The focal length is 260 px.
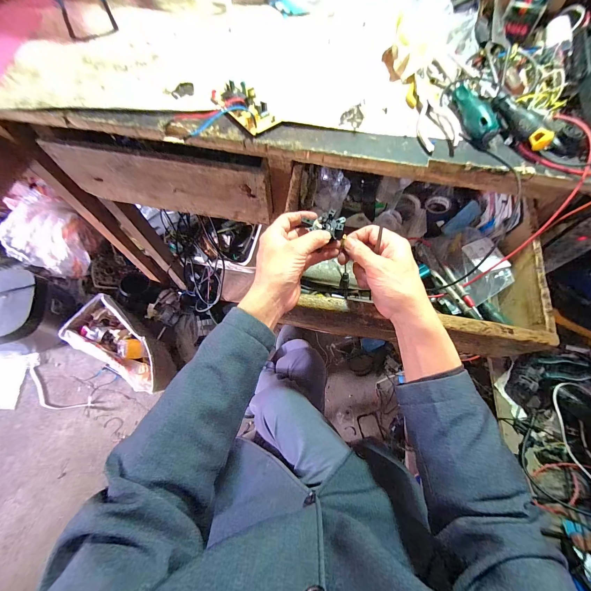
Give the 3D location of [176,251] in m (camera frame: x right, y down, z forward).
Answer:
(-0.422, -0.155, 0.936)

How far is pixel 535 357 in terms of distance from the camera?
574 millimetres

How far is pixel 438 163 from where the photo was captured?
354 millimetres

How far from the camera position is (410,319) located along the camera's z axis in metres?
0.303

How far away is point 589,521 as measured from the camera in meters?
0.465

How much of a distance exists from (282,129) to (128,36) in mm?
344

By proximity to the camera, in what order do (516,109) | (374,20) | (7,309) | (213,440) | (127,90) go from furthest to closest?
1. (7,309)
2. (374,20)
3. (127,90)
4. (516,109)
5. (213,440)

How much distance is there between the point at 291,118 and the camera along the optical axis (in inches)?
14.35

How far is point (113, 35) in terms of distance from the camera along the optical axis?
1.456 ft

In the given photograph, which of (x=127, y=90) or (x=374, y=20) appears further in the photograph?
(x=374, y=20)

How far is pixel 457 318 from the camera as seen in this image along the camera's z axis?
355 millimetres

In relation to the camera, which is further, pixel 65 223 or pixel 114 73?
pixel 65 223

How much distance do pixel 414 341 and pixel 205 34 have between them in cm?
59.3

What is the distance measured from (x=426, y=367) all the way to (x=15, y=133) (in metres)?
0.837

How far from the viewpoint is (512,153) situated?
14.02 inches

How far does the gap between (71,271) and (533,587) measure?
1.359 meters

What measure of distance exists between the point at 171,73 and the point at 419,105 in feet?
1.227

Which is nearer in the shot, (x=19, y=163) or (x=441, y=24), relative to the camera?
(x=441, y=24)

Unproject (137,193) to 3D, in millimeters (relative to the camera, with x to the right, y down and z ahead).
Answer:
(-318, -205, 530)

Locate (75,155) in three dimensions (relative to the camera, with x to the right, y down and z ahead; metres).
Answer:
(-0.387, -0.246, 0.463)

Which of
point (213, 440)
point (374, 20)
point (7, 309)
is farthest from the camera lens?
point (7, 309)

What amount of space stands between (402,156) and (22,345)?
138.1 cm

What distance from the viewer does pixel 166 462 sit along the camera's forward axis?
250mm
